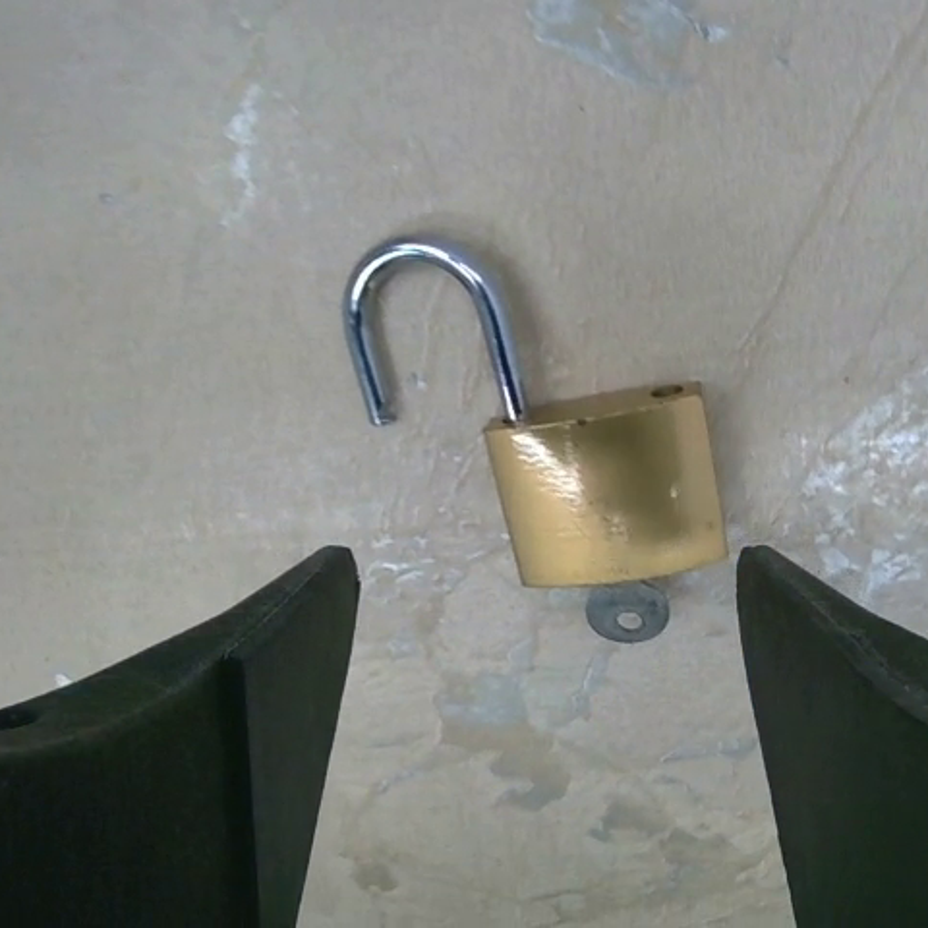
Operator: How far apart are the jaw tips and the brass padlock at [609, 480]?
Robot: 36 millimeters.
